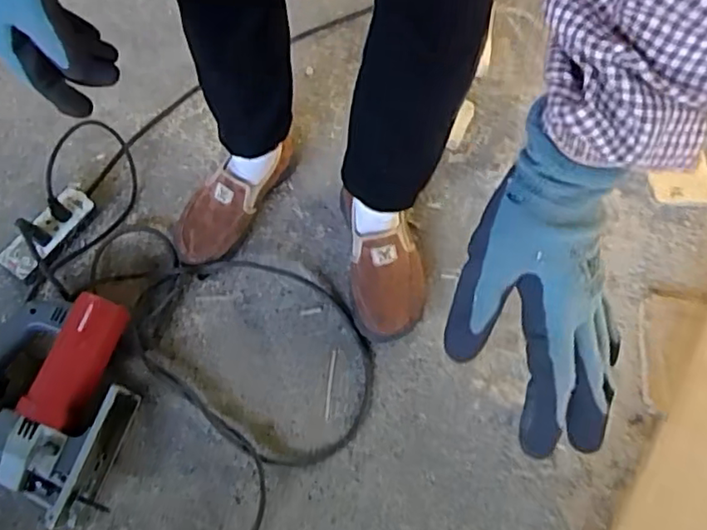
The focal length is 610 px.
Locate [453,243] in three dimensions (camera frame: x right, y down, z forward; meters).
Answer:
(0.130, -0.031, 0.857)

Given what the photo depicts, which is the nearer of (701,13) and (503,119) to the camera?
(701,13)

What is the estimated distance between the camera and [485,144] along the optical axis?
0.913 meters

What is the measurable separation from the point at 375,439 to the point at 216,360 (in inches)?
8.37

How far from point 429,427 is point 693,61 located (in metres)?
0.562

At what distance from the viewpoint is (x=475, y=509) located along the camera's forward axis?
2.359ft

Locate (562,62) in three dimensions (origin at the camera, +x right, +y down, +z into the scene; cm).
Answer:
(9.3, -9.2, 28.6)

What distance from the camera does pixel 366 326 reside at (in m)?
0.765

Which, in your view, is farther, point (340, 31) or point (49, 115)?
point (340, 31)

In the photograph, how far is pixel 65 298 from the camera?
0.708 metres

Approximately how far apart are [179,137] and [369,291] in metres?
0.379

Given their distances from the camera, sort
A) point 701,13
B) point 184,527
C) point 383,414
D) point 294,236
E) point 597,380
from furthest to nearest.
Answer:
1. point 294,236
2. point 383,414
3. point 184,527
4. point 597,380
5. point 701,13

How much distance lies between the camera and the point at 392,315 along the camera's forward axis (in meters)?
0.758

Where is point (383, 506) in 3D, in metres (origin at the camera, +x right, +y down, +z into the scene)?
(0.028, 0.264, 0.712)

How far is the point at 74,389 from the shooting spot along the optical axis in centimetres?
66.9

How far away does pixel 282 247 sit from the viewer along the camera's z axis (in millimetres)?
829

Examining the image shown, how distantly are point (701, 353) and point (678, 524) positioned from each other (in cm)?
17.8

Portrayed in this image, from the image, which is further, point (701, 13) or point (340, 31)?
point (340, 31)

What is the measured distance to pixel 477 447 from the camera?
2.454 ft

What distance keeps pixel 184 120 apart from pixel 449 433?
56.9 cm

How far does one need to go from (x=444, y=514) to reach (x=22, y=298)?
1.906 feet

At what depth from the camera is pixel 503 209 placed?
33.0 centimetres

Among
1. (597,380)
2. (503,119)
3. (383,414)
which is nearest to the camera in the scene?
(597,380)
